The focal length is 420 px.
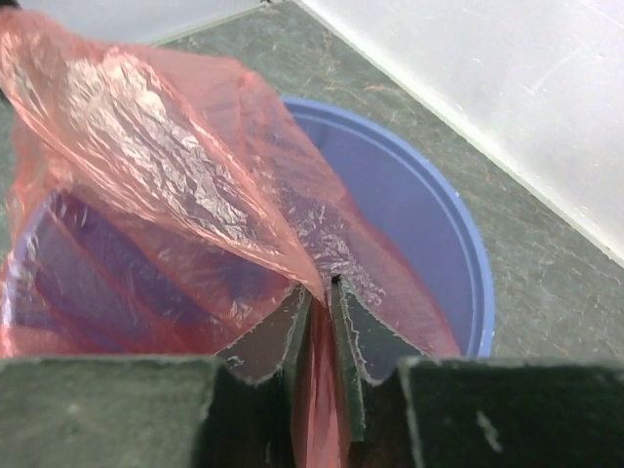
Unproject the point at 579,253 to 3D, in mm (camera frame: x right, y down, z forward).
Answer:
(379, 28, 578)

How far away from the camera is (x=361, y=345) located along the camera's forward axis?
0.274 feet

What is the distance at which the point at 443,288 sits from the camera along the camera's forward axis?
0.822 ft

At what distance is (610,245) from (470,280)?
0.495m

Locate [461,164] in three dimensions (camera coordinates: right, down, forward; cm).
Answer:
(23.3, -10.8, 64.4)

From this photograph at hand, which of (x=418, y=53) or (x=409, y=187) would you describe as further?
(x=418, y=53)

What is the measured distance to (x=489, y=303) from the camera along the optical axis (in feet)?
0.715

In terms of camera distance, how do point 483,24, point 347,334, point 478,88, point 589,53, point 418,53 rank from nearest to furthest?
point 347,334, point 589,53, point 483,24, point 478,88, point 418,53

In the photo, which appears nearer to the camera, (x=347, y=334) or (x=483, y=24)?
(x=347, y=334)

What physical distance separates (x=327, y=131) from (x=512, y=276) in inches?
15.16

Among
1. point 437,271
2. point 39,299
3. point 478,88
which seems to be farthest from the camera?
point 478,88

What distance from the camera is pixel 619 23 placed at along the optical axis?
46.7cm

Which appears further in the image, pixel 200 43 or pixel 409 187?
pixel 200 43

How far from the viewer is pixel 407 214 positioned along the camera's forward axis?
0.281 meters

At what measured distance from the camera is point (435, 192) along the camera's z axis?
26.1cm

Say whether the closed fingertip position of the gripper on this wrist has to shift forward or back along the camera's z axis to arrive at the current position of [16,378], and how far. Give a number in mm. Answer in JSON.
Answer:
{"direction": "back", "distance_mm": 116}

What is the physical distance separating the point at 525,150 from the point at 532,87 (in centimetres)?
9.7

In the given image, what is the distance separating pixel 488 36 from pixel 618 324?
42.9cm

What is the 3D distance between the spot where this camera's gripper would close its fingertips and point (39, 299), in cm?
14.4

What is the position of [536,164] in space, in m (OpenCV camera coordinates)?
(0.344, -0.106, 0.628)

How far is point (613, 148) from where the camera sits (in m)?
0.534

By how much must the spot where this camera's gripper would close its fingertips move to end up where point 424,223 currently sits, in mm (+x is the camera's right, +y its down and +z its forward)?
(69, -24, 121)

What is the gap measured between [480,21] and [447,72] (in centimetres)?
9.4

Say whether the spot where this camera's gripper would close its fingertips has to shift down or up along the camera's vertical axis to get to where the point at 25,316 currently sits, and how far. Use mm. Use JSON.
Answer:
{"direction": "down", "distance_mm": 20}

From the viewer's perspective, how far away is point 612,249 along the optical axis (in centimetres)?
58.7

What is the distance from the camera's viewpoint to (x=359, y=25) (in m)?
0.764

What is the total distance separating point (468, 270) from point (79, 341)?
206mm
